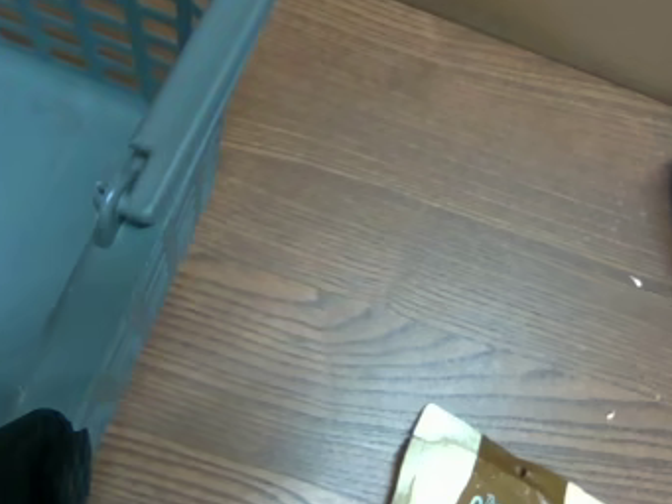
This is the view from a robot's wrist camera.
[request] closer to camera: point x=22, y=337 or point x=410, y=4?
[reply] Point x=22, y=337
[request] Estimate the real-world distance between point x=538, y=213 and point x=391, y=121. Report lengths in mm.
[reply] 137 millimetres
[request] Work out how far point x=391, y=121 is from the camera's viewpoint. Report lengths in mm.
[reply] 497 millimetres
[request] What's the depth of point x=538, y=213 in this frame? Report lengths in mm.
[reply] 490 millimetres
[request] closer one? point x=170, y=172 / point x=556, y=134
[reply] Point x=170, y=172
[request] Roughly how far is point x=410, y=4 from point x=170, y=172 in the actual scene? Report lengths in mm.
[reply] 411 millimetres
